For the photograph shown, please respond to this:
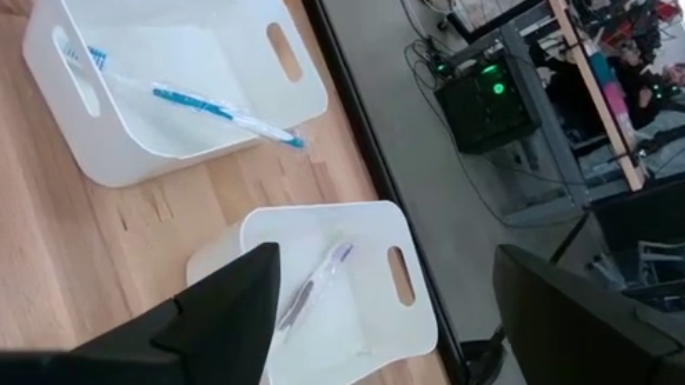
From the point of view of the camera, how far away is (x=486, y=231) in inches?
115.09

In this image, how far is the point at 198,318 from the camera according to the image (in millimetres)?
68

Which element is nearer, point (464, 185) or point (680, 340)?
point (680, 340)

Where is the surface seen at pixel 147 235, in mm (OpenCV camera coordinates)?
(-140, 31, 322)

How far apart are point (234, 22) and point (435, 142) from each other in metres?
2.507

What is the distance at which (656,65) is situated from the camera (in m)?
2.980

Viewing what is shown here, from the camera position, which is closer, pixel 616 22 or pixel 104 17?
pixel 104 17

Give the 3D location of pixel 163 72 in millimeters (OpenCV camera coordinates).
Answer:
(-150, -101, 374)

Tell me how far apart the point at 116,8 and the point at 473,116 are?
284.0cm

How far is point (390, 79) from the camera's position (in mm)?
2665

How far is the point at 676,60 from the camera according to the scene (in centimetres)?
327.7

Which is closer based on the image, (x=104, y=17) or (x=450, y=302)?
(x=104, y=17)

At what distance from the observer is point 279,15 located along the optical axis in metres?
0.401

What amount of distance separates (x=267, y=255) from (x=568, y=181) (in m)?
3.206

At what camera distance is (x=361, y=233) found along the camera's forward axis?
17.50 inches

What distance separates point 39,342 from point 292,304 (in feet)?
0.624

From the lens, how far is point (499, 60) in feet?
9.363

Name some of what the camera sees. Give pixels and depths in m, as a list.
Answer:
- blue toothbrush (200,104): 0.341 m
- white tray (166,60): 0.380 m
